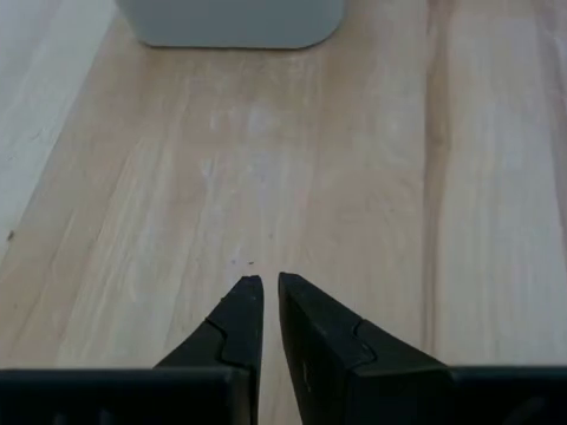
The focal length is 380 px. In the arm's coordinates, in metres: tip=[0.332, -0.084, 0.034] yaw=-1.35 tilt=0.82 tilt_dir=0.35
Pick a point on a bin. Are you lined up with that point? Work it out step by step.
Bin: pixel (228, 21)
Spot straight below the gripper: (273, 315)
Gap right in the image ≈ -0.014 m
Gap up in the image ≈ 0.144 m
Image right, in the arm's axes = (cos(yaw), sin(yaw)) = (cos(-1.35), sin(-1.35)) = (0.219, -0.976)
Image up, in the arm's axes = (-sin(yaw), cos(yaw)) = (0.976, 0.219)
Move = gap right * image right + gap up * image up = -0.014 * (0.219, -0.976) + 0.144 * (0.976, 0.219) = (0.137, 0.045) m
Target = tip + move = (0.332, -0.084) + (0.137, 0.045) = (0.469, -0.039) m
Length of the move = sqrt(0.137^2 + 0.045^2) = 0.144 m
Lined up (within 0.02 m)? 0.144 >= 0.02, so no
